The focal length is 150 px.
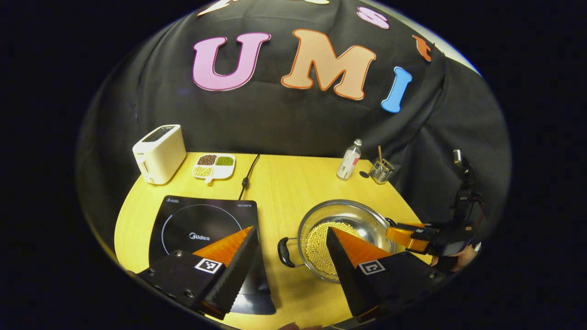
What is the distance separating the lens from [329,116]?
545mm

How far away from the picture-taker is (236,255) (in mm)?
82

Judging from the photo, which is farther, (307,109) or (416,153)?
(416,153)

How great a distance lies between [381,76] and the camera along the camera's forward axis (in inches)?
16.42

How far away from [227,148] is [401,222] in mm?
785

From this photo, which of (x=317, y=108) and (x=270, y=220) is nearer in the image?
(x=270, y=220)

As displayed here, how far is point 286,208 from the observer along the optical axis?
1.360 ft

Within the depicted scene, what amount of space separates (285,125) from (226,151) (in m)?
0.28

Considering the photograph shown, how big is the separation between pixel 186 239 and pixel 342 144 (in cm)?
70.3

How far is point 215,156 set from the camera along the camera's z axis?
53.4 cm

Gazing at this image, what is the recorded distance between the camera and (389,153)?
744 millimetres

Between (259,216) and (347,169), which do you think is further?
(347,169)

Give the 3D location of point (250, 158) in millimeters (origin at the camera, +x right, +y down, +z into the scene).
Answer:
(-178, -42, 591)

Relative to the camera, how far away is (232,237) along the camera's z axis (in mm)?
111

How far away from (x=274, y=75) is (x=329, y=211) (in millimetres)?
513

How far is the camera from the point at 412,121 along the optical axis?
1.948 ft

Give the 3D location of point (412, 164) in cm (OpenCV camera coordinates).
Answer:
(78.4, -1.9, 72.5)
